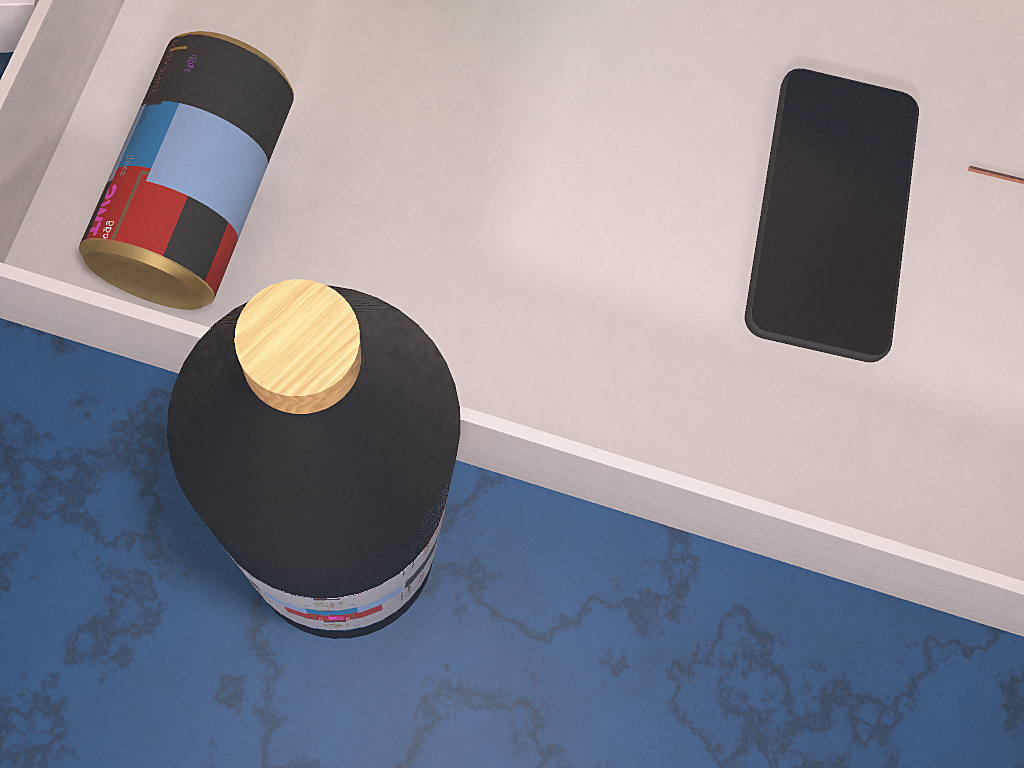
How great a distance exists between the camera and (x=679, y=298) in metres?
0.65

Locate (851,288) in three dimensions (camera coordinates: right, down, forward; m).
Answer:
(0.178, -0.050, 0.650)

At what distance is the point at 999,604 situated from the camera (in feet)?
1.88

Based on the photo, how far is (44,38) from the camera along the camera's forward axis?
58.6cm

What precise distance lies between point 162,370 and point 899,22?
45.3 centimetres

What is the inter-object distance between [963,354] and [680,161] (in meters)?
0.18

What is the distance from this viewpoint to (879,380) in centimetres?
64.5

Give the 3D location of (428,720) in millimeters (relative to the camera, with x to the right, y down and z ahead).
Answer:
(-39, 157, 578)

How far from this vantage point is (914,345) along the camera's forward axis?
2.142ft

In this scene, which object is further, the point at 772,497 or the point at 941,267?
the point at 941,267

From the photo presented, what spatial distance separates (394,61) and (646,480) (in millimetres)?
278

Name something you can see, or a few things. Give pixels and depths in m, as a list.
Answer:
- phone [833,216]: 0.661 m

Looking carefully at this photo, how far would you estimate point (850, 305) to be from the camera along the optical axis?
0.65 metres

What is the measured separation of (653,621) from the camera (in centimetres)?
60.1

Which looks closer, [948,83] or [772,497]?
[772,497]

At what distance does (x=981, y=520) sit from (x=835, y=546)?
114 millimetres

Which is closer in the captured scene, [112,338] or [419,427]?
[419,427]

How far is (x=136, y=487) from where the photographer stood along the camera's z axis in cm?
59.6
